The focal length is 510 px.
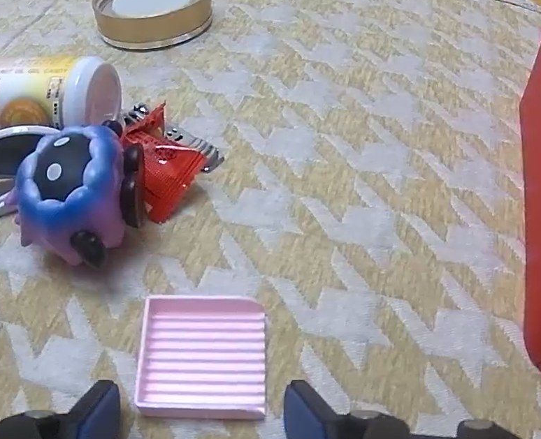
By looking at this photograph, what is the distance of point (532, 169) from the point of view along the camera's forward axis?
22.5 centimetres

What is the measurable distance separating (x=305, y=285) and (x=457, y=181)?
0.095 meters

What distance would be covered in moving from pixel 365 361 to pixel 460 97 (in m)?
0.175

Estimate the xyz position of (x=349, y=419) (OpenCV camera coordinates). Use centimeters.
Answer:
(1.7, 4.0, 10.0)

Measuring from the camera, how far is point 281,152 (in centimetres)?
24.3

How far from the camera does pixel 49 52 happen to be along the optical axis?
30.8 cm

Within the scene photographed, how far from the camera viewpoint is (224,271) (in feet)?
0.653

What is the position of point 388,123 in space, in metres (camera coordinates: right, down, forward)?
(0.061, -0.049, 0.259)

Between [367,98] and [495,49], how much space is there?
122mm

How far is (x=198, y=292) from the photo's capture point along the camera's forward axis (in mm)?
192

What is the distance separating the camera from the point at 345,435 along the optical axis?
97 millimetres

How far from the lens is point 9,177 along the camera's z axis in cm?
21.3

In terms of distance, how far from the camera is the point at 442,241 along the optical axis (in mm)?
211

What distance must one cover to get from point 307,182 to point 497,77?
158mm

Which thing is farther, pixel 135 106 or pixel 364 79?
pixel 364 79

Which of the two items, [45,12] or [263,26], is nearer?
[263,26]

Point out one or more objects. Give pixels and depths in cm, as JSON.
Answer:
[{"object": "pink ridged tray", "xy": [203, 363], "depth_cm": 16.9}]

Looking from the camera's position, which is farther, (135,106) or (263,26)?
(263,26)
